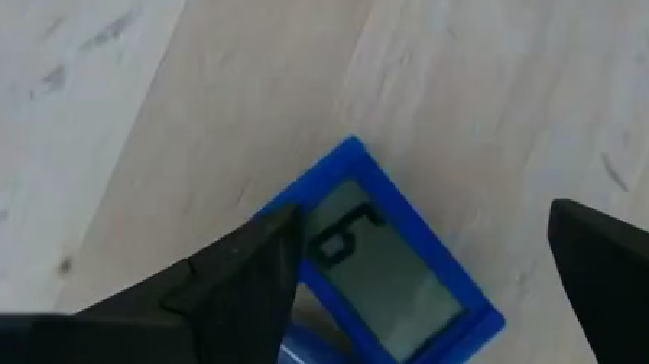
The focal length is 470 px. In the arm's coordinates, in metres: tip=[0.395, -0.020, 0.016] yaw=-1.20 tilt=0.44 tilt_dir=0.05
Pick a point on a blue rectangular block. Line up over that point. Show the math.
Blue rectangular block: at (399, 280)
Going straight down, the gripper lands at: (415, 211)
Gap right in the picture: about -0.004 m
Gap up in the picture: about -0.017 m
Picture right, in the arm's axes = (cos(yaw), sin(yaw)) = (cos(-1.20), sin(-1.20)) = (0.362, -0.932)
Picture up, in the arm's axes = (-sin(yaw), cos(yaw)) = (0.932, 0.362)
Move = gap right * picture right + gap up * picture up = -0.004 * (0.362, -0.932) + (-0.017) * (0.932, 0.362) = (-0.017, -0.002) m
New position = tip + move = (0.395, -0.020) + (-0.017, -0.002) = (0.378, -0.022) m
Length of the move = sqrt((-0.017)^2 + (-0.002)^2) = 0.017 m
Already lined up (within 0.02 m)? 0.017 < 0.02, so yes
